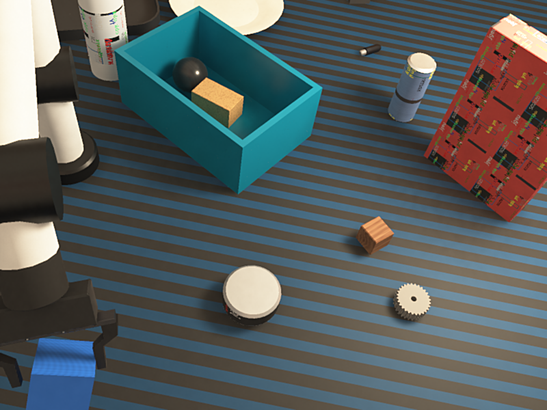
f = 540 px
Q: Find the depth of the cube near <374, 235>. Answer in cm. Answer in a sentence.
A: The depth of the cube near <374, 235> is 86.4 cm.
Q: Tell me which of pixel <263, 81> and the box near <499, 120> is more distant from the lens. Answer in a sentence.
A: In terms of distance to the camera, between pixel <263, 81> and the box near <499, 120> the larger belongs to pixel <263, 81>.
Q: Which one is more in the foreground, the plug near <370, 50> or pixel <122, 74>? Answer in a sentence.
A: Between the plug near <370, 50> and pixel <122, 74>, the one that comes first in depth is pixel <122, 74>.
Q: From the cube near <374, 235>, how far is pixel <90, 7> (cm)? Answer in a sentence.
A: The distance separating the cube near <374, 235> and pixel <90, 7> is roughly 60.9 cm.
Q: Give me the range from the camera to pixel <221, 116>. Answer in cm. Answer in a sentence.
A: The estimated depth of pixel <221, 116> from the camera is 99.6 cm.
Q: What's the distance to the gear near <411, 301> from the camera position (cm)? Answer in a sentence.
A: Measured from the camera, the gear near <411, 301> is 82.4 cm away.
